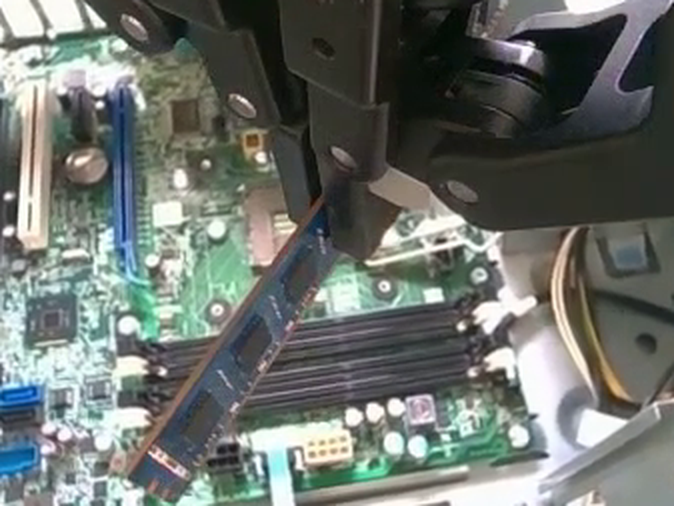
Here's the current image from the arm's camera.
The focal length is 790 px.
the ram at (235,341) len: 54 millimeters
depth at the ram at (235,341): 135 millimeters
